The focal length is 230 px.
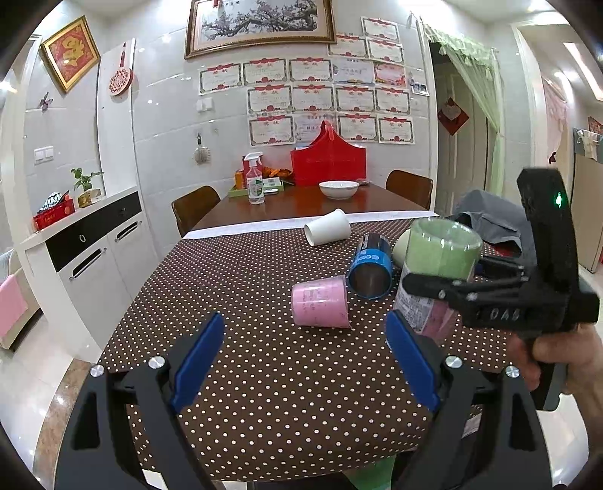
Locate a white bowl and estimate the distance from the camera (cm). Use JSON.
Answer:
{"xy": [338, 189], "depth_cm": 88.3}

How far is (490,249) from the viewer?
443mm

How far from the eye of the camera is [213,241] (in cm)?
59.8

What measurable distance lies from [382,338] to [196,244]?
523 mm

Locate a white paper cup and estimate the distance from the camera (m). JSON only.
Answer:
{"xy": [327, 227], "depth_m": 0.505}

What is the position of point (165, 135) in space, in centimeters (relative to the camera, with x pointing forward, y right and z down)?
(119.3, -91.1, -76.9)

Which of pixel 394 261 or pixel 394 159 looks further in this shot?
pixel 394 159

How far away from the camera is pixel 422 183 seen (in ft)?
3.305

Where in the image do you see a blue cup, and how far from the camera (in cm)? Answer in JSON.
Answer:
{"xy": [371, 270], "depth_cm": 33.2}

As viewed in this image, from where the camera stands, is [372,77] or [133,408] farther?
[372,77]

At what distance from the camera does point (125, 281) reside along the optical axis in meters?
1.095

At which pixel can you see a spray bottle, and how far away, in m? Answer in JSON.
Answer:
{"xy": [254, 181], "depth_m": 0.914}

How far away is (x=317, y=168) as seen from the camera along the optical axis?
4.019 ft

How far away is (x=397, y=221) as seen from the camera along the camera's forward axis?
0.649 m

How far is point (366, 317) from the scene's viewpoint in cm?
30.9

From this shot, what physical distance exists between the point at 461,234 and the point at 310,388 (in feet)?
0.694

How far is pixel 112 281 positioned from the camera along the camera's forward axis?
38.16 inches

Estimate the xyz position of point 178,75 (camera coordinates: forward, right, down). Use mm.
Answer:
(1017, -820, -1162)

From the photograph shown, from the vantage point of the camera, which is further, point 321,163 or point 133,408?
point 321,163

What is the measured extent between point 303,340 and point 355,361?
7.2 cm

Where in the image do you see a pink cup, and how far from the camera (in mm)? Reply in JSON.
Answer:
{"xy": [320, 305], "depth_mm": 271}

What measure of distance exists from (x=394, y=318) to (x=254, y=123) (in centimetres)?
145.3
